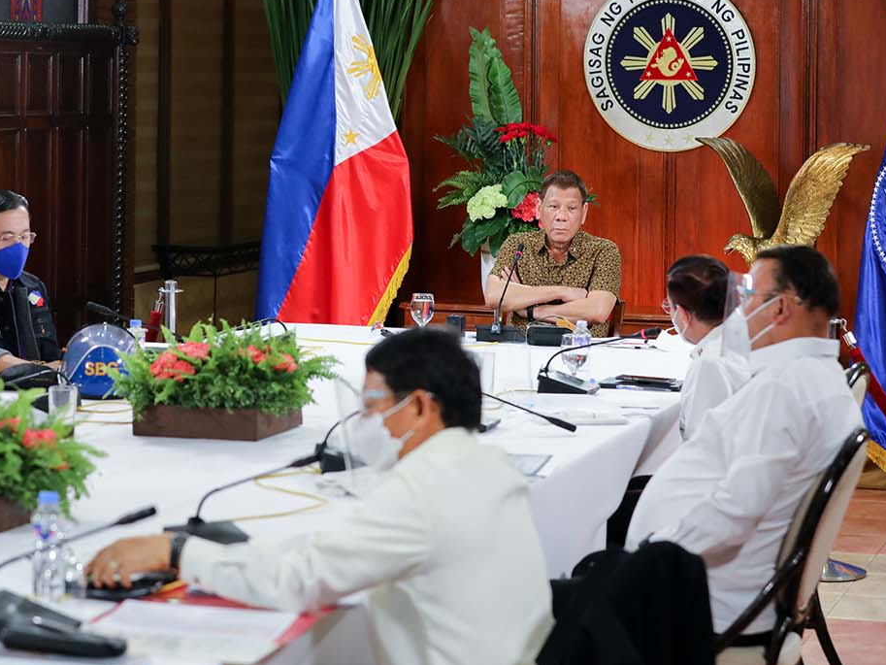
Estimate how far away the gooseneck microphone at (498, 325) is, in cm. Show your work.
Edge pixels: (518, 247), (517, 340)
Real size parallel to the image plane ~ 32.6 cm
Size in the image = sqrt((518 - 517)**2 + (340 - 247)**2) = 93 px
Focal length ~ 1620 px
Depth = focal length * real size / size in the image = 1620 * 32.6 / 93 = 567.9 cm
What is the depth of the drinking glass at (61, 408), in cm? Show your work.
Edge pixels: (64, 382), (64, 425)
Real size parallel to the image plane ~ 9.2 cm
Size in the image = 425 - 382 = 43 px
Depth = focal length * real size / size in the image = 1620 * 9.2 / 43 = 346.6 cm
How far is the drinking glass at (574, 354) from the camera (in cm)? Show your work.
Edge pixels: (581, 336), (572, 375)
Real size parallel to the image plane ~ 11.5 cm
Size in the image = sqrt((581 - 572)**2 + (375 - 336)**2) = 40 px
Depth = focal length * real size / size in the image = 1620 * 11.5 / 40 = 465.8 cm
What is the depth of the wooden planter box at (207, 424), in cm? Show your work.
Edge pixels: (132, 420), (301, 425)
Real size parallel to the image plane ~ 40.0 cm
Size in the image = sqrt((301 - 132)**2 + (425 - 420)**2) = 169 px
Depth = focal length * real size / size in the image = 1620 * 40.0 / 169 = 383.4 cm
